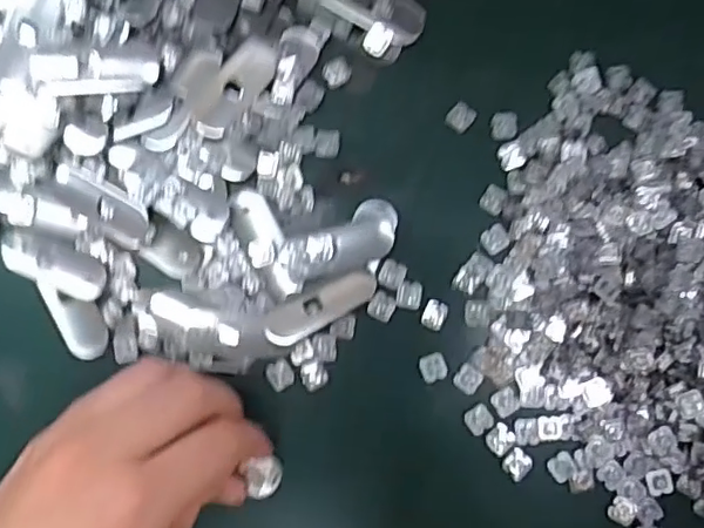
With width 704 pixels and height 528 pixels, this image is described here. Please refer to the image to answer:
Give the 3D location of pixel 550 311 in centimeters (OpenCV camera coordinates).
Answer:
(8.3, 2.0, 28.9)

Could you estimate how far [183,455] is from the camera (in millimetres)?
232

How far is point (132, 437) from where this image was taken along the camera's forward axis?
0.747 ft

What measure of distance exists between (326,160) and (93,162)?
4.04 inches

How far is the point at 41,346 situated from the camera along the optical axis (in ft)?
0.971

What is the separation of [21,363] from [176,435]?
0.104 meters

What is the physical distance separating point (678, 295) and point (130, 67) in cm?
24.9

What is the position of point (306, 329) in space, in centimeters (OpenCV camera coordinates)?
(-1.9, 2.8, 29.2)

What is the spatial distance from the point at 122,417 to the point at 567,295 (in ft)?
0.593

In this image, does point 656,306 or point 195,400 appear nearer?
point 195,400

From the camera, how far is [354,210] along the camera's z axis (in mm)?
298

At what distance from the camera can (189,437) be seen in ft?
0.777

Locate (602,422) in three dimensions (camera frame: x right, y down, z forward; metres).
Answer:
(0.103, 0.066, 0.285)

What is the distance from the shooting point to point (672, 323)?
27.9cm

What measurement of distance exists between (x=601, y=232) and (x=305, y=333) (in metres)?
0.131

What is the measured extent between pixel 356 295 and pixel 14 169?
0.159 meters

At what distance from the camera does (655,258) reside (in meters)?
0.285

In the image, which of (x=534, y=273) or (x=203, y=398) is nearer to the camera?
(x=203, y=398)

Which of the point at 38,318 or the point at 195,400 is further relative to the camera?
the point at 38,318

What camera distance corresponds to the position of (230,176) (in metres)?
0.298

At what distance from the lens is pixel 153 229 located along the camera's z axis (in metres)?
0.296
